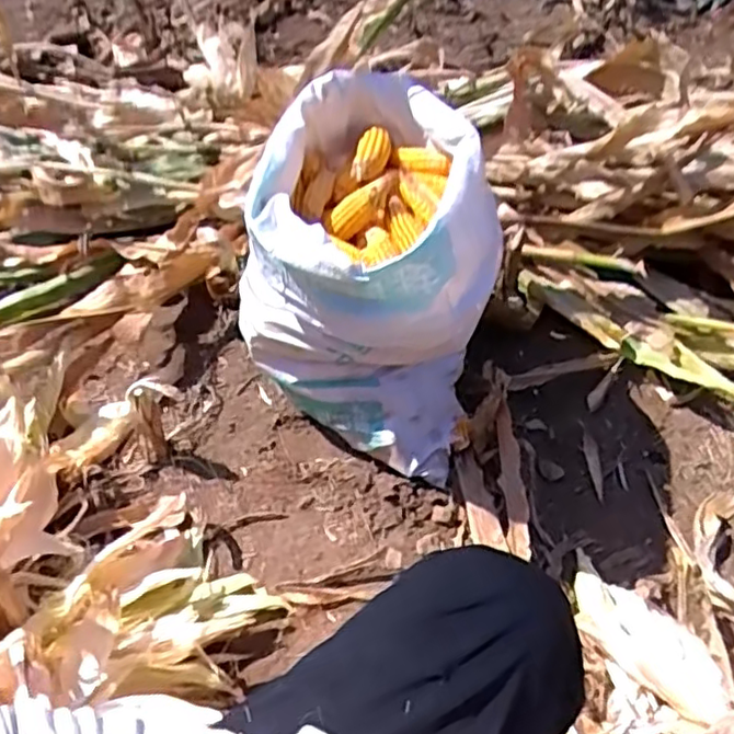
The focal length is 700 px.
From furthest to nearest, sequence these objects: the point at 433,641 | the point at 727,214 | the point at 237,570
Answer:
1. the point at 727,214
2. the point at 237,570
3. the point at 433,641

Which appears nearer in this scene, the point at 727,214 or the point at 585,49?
the point at 727,214

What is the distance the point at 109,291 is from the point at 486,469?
61.0 cm

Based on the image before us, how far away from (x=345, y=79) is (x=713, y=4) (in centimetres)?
199.1

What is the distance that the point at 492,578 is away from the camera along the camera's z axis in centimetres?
49.9

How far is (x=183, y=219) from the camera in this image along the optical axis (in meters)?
1.263

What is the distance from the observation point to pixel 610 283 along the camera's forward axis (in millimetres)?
1213

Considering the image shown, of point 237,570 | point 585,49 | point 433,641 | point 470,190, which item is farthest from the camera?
point 585,49

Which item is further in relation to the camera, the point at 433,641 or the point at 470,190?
the point at 470,190

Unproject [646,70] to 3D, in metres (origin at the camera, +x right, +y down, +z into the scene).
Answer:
(0.515, -0.545, 1.295)

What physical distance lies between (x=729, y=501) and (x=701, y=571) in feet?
0.503

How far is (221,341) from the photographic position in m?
1.159

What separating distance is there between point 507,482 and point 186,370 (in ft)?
1.762

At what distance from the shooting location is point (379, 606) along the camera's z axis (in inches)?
19.78

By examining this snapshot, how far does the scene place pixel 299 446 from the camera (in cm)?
105.2

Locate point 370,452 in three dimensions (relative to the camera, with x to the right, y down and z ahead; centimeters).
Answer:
(0.5, 12.3, 100.3)

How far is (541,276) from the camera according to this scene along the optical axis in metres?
1.226

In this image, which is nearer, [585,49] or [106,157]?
[106,157]

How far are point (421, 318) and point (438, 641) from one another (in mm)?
396

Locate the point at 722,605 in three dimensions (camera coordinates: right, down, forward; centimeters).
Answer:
(47.4, 31.8, 93.9)

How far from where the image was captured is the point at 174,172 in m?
1.362

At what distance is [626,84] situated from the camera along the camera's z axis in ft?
4.349

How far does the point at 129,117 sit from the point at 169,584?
3.640 ft
